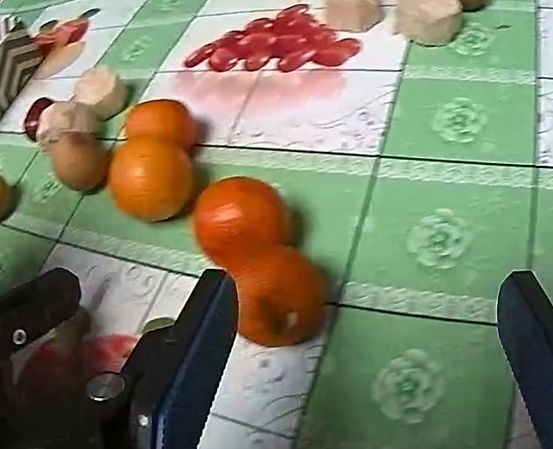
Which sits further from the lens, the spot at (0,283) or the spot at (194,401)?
The spot at (0,283).

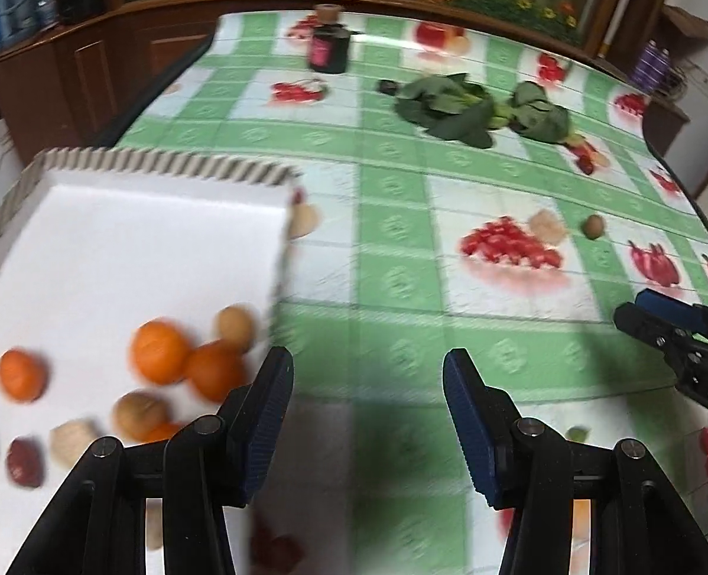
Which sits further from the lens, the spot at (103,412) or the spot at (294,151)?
The spot at (294,151).

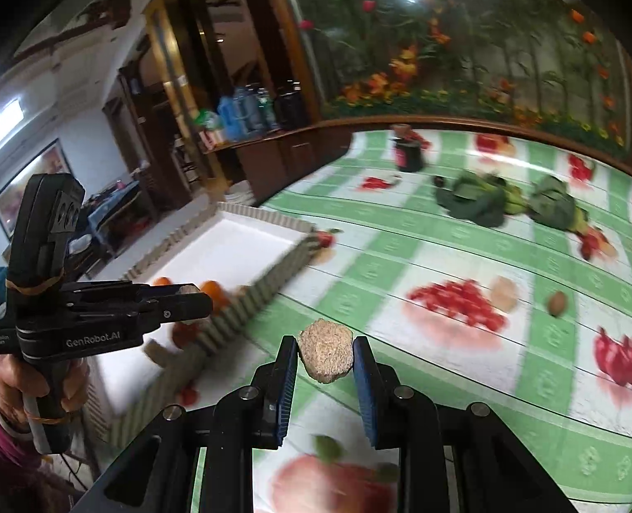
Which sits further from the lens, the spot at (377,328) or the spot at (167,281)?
The spot at (167,281).

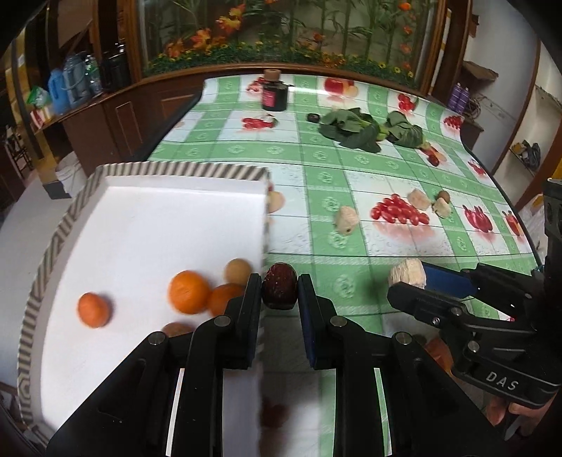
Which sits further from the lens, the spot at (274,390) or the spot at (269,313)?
The spot at (269,313).

